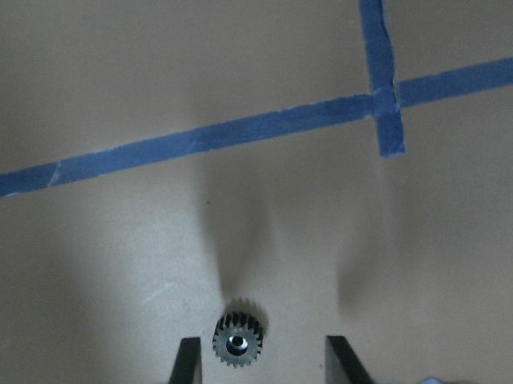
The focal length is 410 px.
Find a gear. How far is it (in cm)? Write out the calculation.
Location: (239, 335)
Opposite edges: (237, 312), (237, 365)
Apparent size = 365 − 312 = 53 px
Real size ≈ 2.3 cm
Depth = focal length × real size / apparent size = 410 × 2.3 / 53 = 17.8 cm
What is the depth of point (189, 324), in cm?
18.7
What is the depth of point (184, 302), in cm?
18.5
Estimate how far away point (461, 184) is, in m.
0.164
